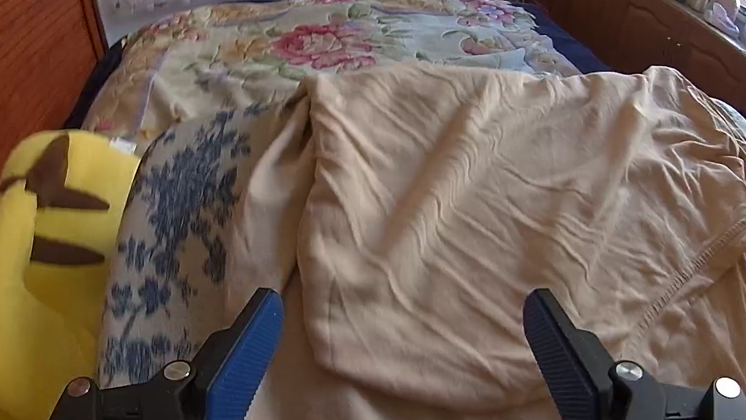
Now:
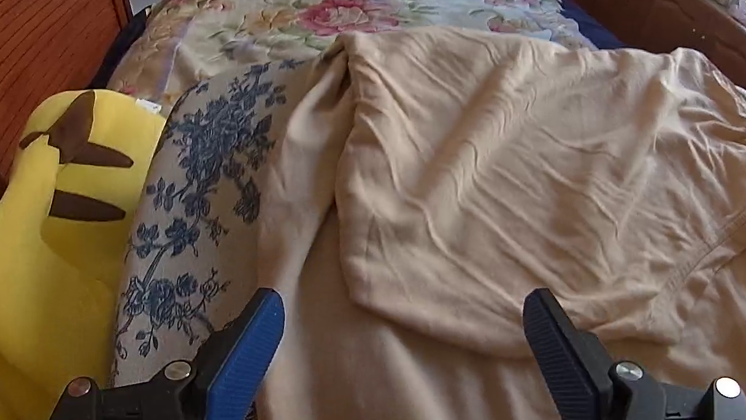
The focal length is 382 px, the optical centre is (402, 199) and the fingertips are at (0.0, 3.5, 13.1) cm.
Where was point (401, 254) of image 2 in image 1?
[364, 315]
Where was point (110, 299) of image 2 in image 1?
[94, 348]
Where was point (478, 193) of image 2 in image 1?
[443, 244]
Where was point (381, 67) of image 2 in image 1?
[342, 115]
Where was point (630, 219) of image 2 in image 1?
[601, 258]
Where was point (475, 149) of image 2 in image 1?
[438, 200]
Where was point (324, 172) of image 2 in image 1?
[287, 230]
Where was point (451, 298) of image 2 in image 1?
[415, 356]
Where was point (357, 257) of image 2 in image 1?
[321, 320]
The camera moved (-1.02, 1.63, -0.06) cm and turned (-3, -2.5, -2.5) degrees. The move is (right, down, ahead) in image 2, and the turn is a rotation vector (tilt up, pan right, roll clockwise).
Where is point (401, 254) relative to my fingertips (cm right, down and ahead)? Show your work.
In image 1: (364, 315)
Lens distortion: too large to triangulate
Depth by eye ≈ 15.3 cm
Right of the camera = (x - centre x) * depth / focal length = (401 - 402) * 15.3 / 382 = 0.0 cm
Down from the camera = (y - centre y) * depth / focal length = (254 - 199) * 15.3 / 382 = 2.2 cm
Offset = (right, down, depth) - fingertips = (0.0, 2.2, 15.3) - (0.0, 3.5, 13.1) = (0.0, -1.3, 2.2) cm
If I closed now, would that point be between the fingertips? no
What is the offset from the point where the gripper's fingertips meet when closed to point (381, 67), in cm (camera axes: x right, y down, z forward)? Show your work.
In image 1: (342, 115)
Lens distortion: too large to triangulate
Depth by eye ≈ 21.5 cm
Right of the camera ≈ -1.2 cm
Down from the camera ≈ -7.7 cm
Offset = (right, down, depth) - fingertips = (-1.2, -7.7, 21.5) - (0.0, 3.5, 13.1) = (-1.2, -11.2, 8.4) cm
If I closed now, would that point be between the fingertips? no
